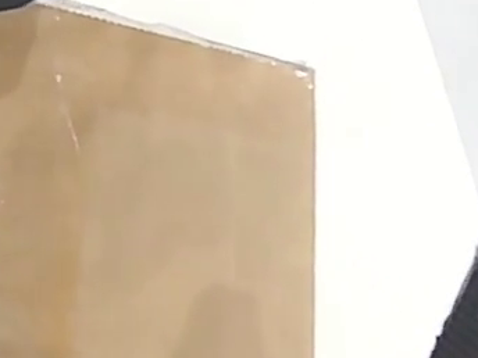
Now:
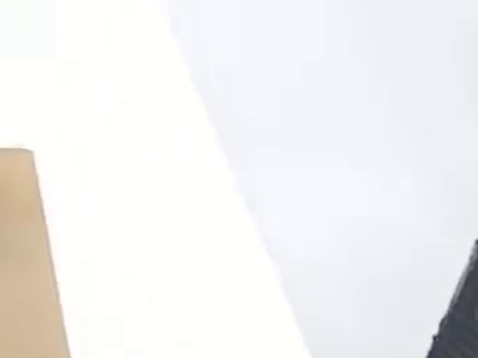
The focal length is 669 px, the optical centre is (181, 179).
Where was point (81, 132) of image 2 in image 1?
[294, 33]
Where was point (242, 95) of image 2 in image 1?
[459, 23]
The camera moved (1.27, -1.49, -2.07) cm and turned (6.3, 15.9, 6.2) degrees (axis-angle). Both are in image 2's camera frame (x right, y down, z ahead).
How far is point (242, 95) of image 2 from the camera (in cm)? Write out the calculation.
Match in image 1: (459, 23)
Lens distortion: too large to triangulate
Depth by eye ≈ 138.7 cm
